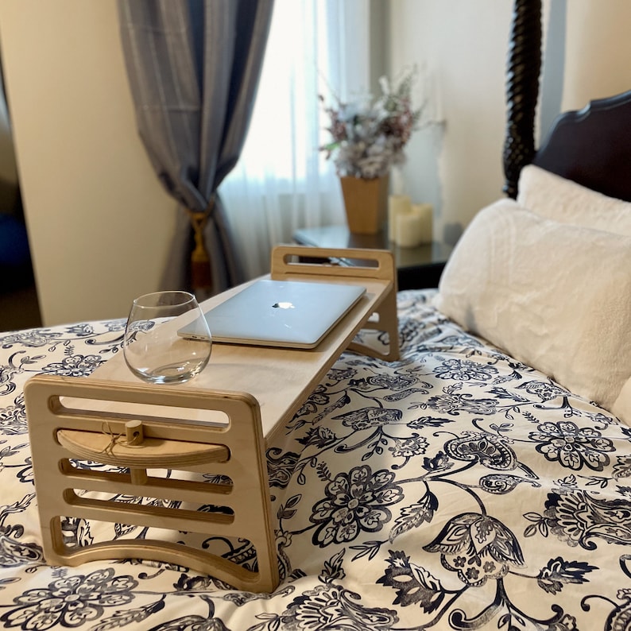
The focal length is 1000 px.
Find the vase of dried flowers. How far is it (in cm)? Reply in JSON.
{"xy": [369, 148], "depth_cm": 227.5}
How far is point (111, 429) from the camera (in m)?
1.230
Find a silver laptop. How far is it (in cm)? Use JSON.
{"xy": [280, 313], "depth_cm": 148.1}
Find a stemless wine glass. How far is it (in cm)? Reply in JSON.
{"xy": [166, 338], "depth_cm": 131.4}
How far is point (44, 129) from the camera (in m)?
2.289
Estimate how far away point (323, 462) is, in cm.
133.7
